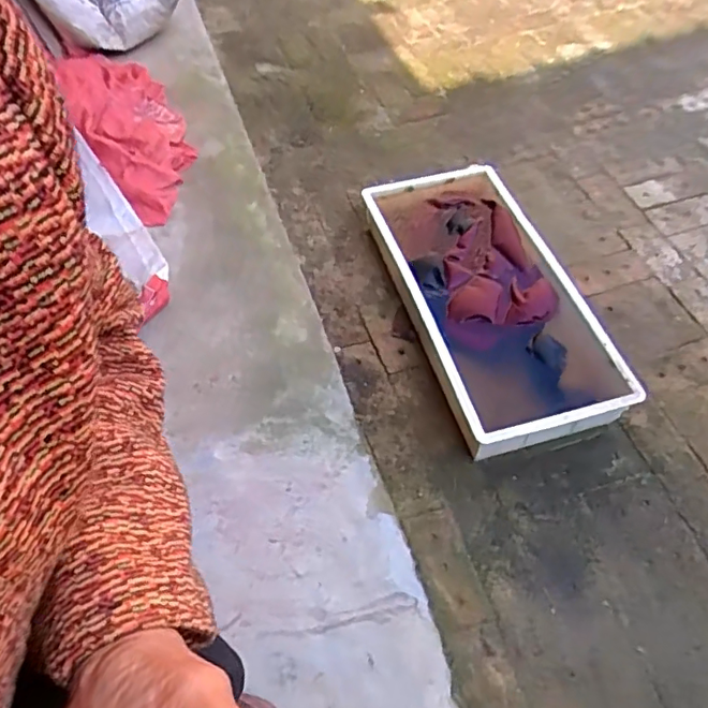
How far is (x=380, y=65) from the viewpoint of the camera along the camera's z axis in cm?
209.7

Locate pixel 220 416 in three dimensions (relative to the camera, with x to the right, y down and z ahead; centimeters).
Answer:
(-29.0, 13.6, 132.6)

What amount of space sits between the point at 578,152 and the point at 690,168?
1.090ft

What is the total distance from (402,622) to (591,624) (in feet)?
1.165

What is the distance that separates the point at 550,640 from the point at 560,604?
73mm

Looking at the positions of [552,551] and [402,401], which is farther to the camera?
[402,401]

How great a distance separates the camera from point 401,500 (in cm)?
126.1

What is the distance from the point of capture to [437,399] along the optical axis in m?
1.411

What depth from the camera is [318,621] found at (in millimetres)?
1105

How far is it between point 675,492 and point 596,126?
1421 mm

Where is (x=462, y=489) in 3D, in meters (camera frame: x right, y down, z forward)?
(0.229, 0.285, 1.282)

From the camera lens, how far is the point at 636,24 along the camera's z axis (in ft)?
7.933

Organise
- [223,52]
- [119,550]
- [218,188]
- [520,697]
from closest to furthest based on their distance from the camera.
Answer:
1. [119,550]
2. [520,697]
3. [218,188]
4. [223,52]

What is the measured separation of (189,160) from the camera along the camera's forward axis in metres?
1.781

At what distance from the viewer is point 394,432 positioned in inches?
53.71

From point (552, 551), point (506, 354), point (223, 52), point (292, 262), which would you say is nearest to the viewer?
point (552, 551)

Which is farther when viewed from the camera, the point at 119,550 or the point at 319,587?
the point at 319,587

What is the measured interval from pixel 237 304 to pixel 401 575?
0.736 m

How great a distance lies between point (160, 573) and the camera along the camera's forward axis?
0.881 ft

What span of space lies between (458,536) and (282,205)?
1.060m

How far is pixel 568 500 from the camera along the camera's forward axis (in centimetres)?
128.6

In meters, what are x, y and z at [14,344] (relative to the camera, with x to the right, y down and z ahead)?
(-0.108, -0.003, 0.194)

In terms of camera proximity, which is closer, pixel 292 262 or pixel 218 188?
pixel 292 262
